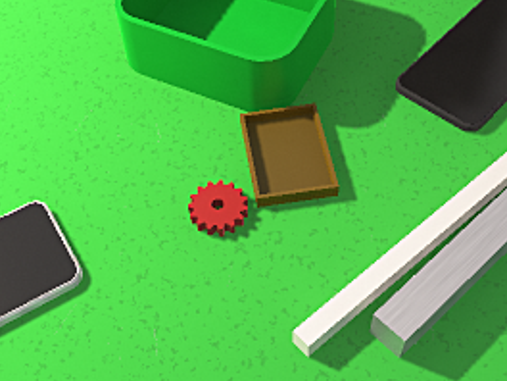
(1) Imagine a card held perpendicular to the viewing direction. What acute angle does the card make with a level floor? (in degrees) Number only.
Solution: 35
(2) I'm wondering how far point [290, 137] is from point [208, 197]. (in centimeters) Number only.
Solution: 7.7
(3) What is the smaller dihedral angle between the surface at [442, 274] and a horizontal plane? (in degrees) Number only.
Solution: 0
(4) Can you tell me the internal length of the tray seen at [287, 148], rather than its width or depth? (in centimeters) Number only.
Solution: 6.8
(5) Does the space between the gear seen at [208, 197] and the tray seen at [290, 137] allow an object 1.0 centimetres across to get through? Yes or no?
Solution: No.
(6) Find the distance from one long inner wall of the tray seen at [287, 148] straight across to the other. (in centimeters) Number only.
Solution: 4.9
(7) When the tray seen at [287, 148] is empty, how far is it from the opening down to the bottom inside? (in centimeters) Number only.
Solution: 0.8
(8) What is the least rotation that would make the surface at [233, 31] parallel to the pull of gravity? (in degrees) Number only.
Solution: 90
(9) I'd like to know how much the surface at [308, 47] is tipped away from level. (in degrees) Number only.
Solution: 89
